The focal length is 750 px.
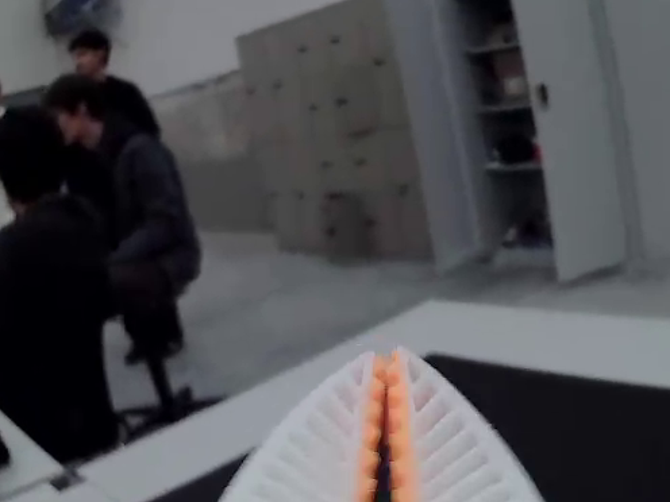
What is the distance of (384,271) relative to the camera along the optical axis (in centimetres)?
483.1

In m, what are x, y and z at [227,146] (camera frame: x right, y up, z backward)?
(-0.922, 0.892, -6.299)

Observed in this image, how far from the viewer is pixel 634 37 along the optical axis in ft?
10.803

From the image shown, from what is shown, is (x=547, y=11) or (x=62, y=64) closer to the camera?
(x=547, y=11)

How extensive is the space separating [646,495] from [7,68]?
752.2 centimetres

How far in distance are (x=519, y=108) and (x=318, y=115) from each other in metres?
1.517

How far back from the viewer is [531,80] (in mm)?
3384

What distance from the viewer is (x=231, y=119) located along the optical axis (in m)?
6.147

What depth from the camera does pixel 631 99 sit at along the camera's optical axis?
342.4 centimetres

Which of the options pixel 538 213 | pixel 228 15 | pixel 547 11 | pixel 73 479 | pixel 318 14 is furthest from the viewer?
pixel 228 15

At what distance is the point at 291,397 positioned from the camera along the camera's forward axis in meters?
1.107

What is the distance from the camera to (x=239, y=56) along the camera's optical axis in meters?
5.820

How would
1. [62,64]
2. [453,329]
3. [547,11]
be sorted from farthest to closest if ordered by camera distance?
[62,64] > [547,11] > [453,329]

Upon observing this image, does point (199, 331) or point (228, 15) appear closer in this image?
point (199, 331)

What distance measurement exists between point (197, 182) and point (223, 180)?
428 millimetres

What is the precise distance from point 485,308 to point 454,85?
3.029 m

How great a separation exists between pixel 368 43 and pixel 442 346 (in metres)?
3.725

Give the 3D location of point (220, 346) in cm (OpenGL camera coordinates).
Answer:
(-62.0, -51.5, -398.8)

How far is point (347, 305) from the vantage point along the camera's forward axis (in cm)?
426.0

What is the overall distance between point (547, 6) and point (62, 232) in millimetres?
2602

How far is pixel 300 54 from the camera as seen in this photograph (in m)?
5.176

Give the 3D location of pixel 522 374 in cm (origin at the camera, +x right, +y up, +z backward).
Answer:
(25.7, -17.1, -99.7)

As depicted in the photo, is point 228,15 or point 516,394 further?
point 228,15
